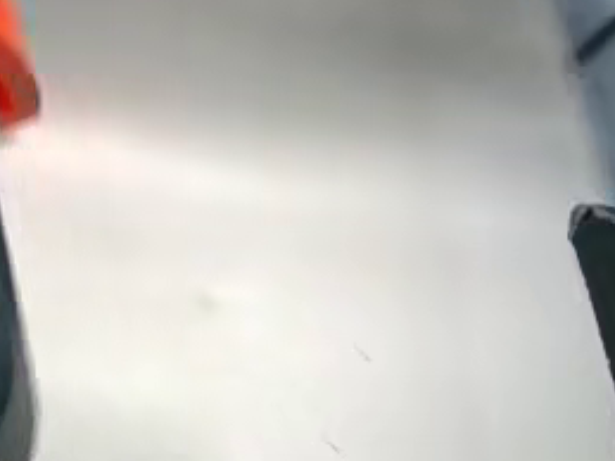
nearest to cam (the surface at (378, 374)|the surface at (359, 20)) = surface at (378, 374)
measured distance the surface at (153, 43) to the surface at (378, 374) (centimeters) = 10.8
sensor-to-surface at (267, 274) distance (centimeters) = 22.4
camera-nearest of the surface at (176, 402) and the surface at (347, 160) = surface at (176, 402)
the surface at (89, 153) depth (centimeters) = 22.7
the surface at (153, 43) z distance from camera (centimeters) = 25.5
